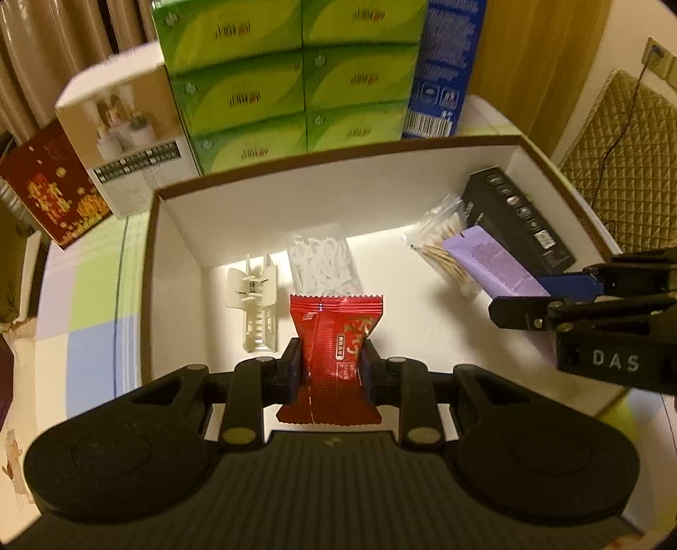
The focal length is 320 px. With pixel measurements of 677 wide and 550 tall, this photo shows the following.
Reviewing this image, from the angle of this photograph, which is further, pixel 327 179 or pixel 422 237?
pixel 422 237

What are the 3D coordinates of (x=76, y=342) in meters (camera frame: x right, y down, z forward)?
(-0.282, 0.081, 0.257)

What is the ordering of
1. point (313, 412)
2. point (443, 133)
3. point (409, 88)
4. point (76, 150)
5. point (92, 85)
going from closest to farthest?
point (313, 412) < point (92, 85) < point (76, 150) < point (409, 88) < point (443, 133)

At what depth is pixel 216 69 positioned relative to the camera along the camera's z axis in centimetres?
24.2

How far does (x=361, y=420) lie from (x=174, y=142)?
12.53 inches

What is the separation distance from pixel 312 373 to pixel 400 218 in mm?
224

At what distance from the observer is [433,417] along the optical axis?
0.219ft

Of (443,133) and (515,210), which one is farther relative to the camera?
(443,133)

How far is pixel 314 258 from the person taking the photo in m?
0.29

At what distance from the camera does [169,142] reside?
0.946 feet

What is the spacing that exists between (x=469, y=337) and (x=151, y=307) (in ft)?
0.86

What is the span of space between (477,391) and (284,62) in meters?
0.31

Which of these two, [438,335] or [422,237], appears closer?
[438,335]

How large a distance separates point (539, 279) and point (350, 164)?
0.543 feet

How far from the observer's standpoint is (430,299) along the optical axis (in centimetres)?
29.2

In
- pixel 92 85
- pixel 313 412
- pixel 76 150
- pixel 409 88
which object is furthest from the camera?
pixel 409 88

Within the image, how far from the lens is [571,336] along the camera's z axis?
95mm

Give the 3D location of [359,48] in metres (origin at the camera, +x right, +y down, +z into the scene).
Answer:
(0.029, -0.229, 0.268)

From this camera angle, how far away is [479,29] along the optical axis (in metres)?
0.26

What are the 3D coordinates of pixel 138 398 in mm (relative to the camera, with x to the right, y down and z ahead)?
(-54, 36, 70)

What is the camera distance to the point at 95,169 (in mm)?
272

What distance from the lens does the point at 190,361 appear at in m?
0.21

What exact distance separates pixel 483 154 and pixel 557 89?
66.2 cm
